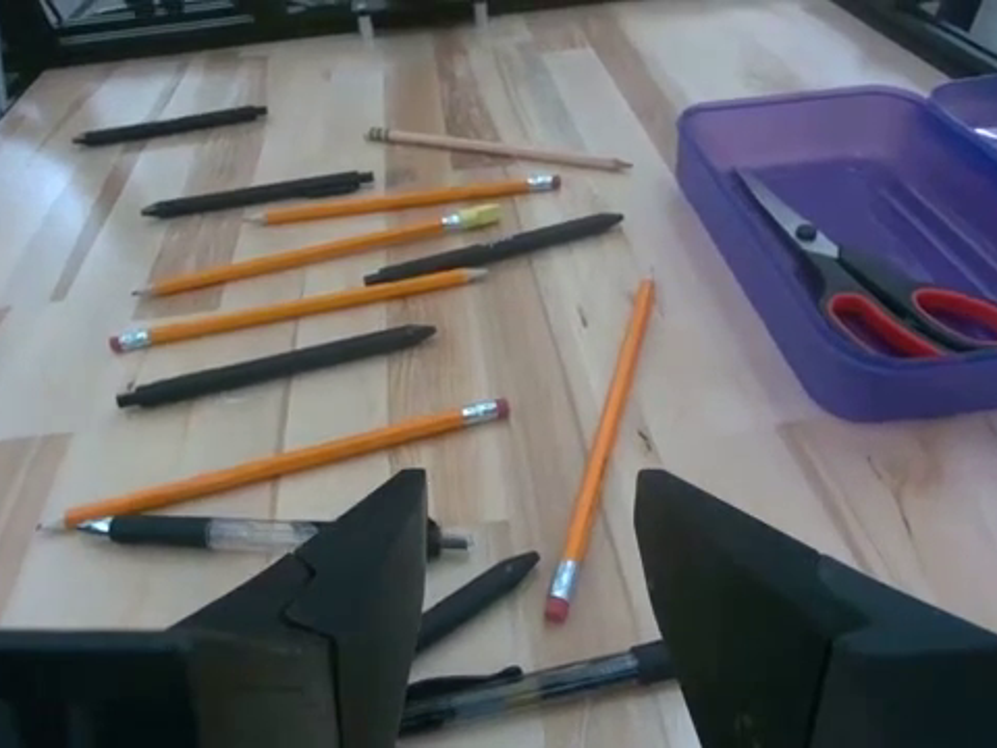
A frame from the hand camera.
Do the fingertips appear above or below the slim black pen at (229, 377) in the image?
below
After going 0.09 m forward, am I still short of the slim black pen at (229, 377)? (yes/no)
yes
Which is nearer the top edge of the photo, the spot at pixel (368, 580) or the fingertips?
the fingertips
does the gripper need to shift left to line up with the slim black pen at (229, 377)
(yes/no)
yes
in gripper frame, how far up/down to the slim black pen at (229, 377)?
0.049 m down
